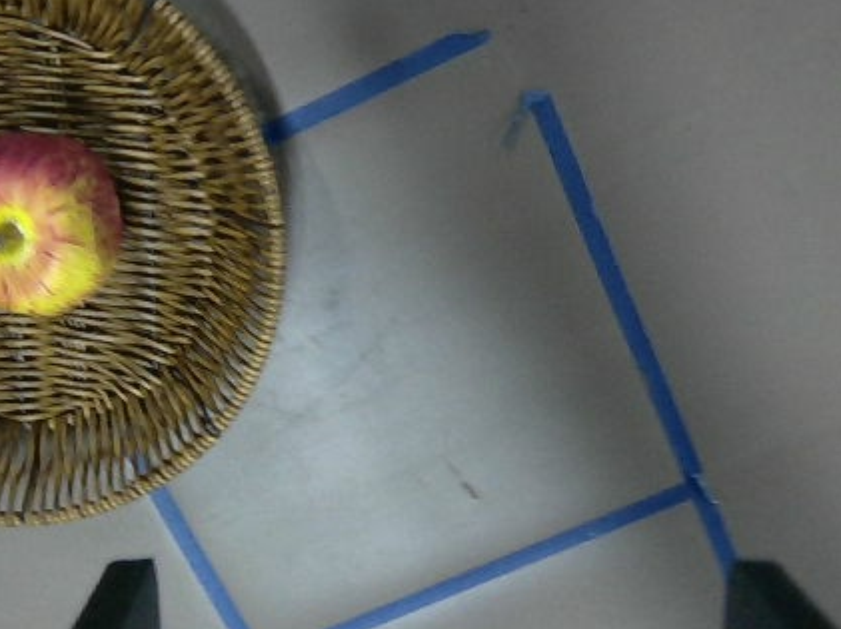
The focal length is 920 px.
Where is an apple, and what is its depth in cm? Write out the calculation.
Location: (22, 212)
Edges: (10, 311), (39, 135)
Span in the image = √((39 − 10)² + (311 − 135)²) = 178 px
Real span ≈ 6.7 cm
Depth = focal length × real span / span in the image = 920 × 6.7 / 178 = 34.6 cm
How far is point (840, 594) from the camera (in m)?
0.460
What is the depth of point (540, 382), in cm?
42.9
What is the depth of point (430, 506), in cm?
44.4
